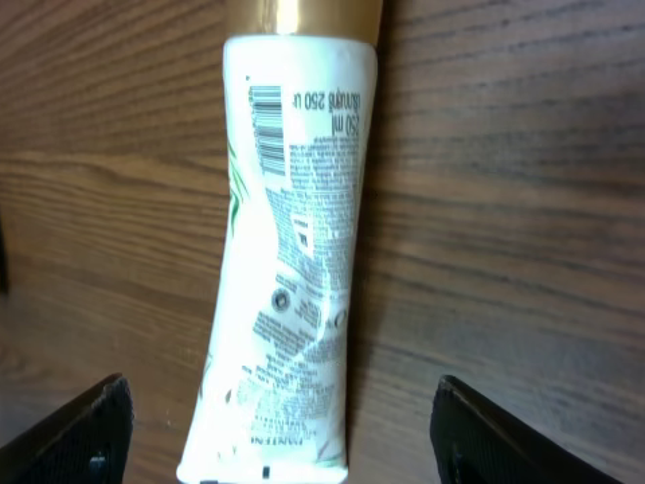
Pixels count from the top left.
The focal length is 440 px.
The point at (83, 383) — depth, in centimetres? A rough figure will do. ~29 cm.
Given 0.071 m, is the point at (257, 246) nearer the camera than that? No.
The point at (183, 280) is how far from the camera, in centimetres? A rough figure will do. ~22 cm.
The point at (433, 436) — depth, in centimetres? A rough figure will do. ~10 cm.
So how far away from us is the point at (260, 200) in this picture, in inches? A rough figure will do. ~5 in.
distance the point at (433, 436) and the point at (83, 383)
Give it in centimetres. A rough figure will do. ~28 cm.
